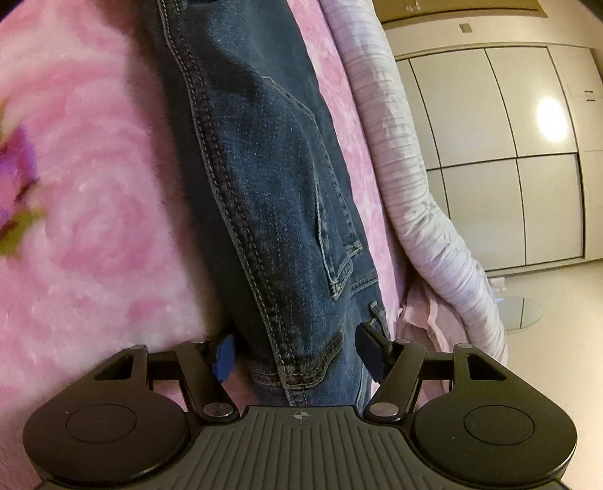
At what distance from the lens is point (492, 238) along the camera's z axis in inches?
61.06

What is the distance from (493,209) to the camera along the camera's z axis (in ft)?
4.894

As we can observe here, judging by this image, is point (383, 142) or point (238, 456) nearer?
point (238, 456)

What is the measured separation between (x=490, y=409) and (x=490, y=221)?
190.7 centimetres

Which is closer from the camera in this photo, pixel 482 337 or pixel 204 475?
pixel 204 475

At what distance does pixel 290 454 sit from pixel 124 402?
43 mm

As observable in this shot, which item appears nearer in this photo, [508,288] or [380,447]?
[380,447]

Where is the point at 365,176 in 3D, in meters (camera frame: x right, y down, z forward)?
(0.106, -0.149, 0.460)

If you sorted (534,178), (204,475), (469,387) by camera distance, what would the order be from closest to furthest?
1. (204,475)
2. (469,387)
3. (534,178)

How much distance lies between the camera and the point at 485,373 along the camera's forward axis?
69mm

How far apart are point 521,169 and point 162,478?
2023 millimetres

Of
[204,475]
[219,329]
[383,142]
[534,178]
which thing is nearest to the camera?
[204,475]

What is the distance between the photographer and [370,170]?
50.3 centimetres

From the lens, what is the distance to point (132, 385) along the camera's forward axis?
61 mm

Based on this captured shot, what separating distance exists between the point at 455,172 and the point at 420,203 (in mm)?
1299

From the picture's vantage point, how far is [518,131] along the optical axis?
1.251m

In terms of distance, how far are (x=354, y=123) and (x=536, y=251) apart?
177.1 centimetres

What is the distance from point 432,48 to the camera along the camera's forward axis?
127.3 centimetres

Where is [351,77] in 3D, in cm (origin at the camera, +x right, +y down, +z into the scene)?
(10.1, -39.6, 49.6)

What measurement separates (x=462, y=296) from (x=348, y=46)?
2.027 ft

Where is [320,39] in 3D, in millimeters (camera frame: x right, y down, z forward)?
(30, -407, 388)

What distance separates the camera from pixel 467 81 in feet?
4.189

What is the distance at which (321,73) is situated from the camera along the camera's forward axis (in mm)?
358
